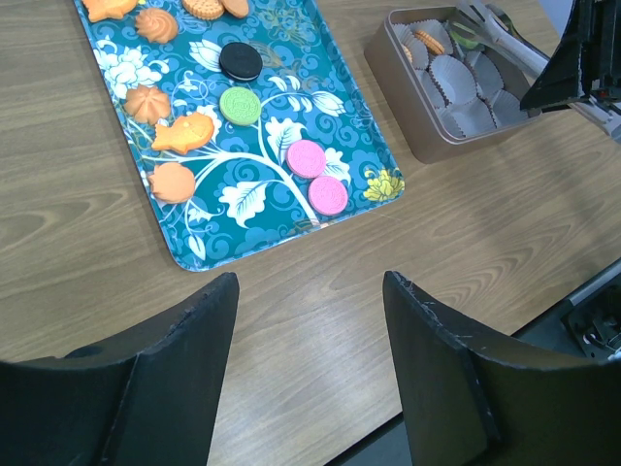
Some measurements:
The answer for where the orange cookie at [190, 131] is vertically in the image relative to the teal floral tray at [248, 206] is up.
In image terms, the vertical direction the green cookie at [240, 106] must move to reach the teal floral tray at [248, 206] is down.
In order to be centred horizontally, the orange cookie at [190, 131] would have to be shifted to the right.
